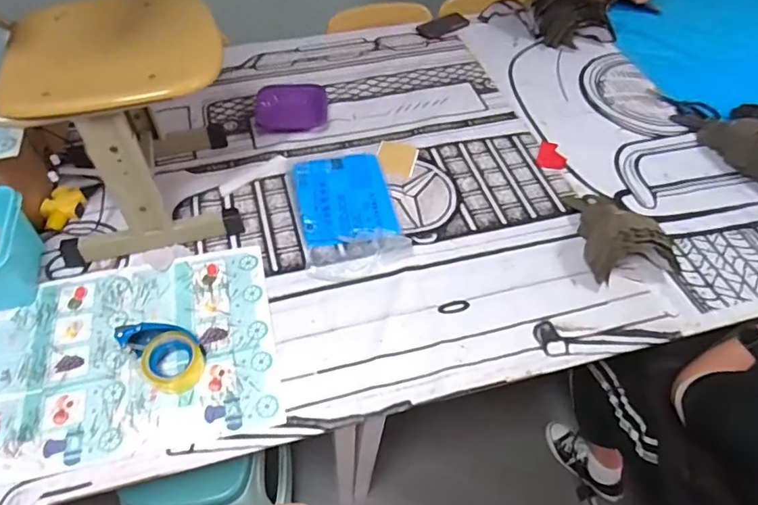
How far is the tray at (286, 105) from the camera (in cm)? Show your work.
Opposite edges: (254, 108), (327, 108)
True span ≈ 20.4 cm
Apparent span = 327 − 254 = 73 px
Focal length ≈ 500 px
Depth = focal length × true span ÷ apparent span = 500 × 20.4 ÷ 73 = 139.7 cm
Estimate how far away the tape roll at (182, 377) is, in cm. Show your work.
Opposite edges: (139, 362), (205, 362)
True span ≈ 12.3 cm
Apparent span = 205 − 139 = 66 px
Depth = focal length × true span ÷ apparent span = 500 × 12.3 ÷ 66 = 93.2 cm
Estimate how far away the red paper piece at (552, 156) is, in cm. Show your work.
Opposite edges: (535, 160), (566, 160)
True span ≈ 8.1 cm
Apparent span = 566 − 535 = 31 px
Depth = focal length × true span ÷ apparent span = 500 × 8.1 ÷ 31 = 130.6 cm
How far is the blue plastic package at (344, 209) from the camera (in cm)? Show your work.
Opposite edges: (339, 157), (363, 277)
True span ≈ 29.0 cm
Apparent span = √((363 − 339)² + (277 − 157)²) = 122 px
Depth = focal length × true span ÷ apparent span = 500 × 29.0 ÷ 122 = 118.9 cm
